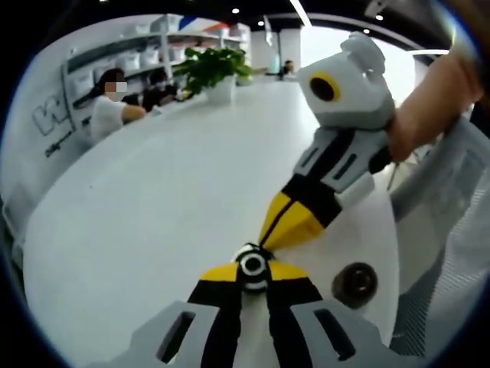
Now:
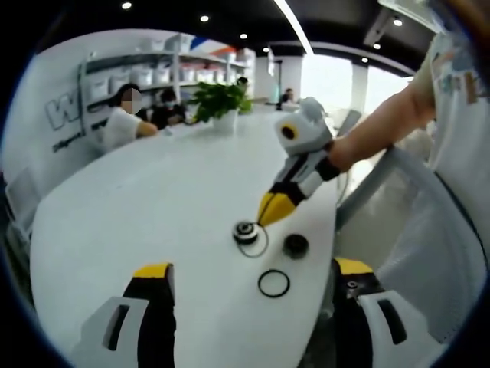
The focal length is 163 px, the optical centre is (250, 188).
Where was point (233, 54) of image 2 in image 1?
[226, 30]
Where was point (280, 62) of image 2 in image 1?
[278, 32]
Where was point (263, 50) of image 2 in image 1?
[258, 24]
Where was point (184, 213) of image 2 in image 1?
[159, 226]
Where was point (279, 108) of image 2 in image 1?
[281, 79]
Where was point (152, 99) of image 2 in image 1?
[143, 84]
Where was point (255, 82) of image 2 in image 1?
[251, 56]
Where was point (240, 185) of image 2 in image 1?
[245, 168]
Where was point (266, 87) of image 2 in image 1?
[264, 59]
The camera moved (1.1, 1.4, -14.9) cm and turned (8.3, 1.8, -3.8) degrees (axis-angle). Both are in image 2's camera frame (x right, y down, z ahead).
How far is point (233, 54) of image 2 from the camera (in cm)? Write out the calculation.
In image 1: (226, 30)
Lens distortion: too large to triangulate
Depth ≈ 278.2 cm
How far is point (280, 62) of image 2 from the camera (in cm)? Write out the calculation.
In image 1: (278, 32)
Lens distortion: too large to triangulate
Depth ≈ 162.6 cm
